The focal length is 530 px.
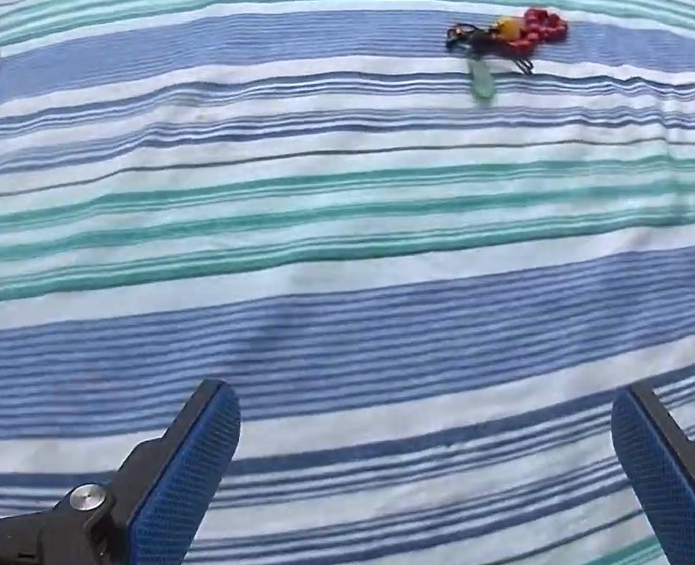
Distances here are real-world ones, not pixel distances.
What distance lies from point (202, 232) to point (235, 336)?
0.05 meters

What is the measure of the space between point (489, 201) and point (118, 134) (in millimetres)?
200

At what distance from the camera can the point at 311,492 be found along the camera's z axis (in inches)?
7.45

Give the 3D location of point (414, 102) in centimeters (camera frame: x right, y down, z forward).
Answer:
(3.6, -10.1, 28.1)

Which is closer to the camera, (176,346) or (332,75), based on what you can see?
(176,346)

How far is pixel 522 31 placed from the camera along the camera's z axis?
0.32 m

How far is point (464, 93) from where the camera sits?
0.29 meters

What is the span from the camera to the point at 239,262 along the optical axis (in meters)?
0.23

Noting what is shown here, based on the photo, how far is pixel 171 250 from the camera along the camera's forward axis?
0.755 feet

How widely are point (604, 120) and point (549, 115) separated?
1.56 inches

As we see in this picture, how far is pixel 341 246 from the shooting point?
23.6 cm

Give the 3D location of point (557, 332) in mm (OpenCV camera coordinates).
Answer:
(93, 23, 223)

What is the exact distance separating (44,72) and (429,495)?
32.2 centimetres

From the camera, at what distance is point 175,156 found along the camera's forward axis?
0.826ft

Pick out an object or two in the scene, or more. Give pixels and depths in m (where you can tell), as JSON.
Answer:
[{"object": "red bead bracelet", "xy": [543, 25]}, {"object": "black cord", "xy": [464, 33]}, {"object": "pale green pendant", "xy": [481, 83], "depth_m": 0.286}, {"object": "striped bed", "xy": [428, 262], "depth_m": 0.236}]

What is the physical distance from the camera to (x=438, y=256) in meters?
0.24

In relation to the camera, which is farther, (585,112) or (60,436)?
(585,112)

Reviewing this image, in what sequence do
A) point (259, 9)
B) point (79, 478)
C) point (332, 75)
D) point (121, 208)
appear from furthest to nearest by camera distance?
point (259, 9), point (332, 75), point (121, 208), point (79, 478)
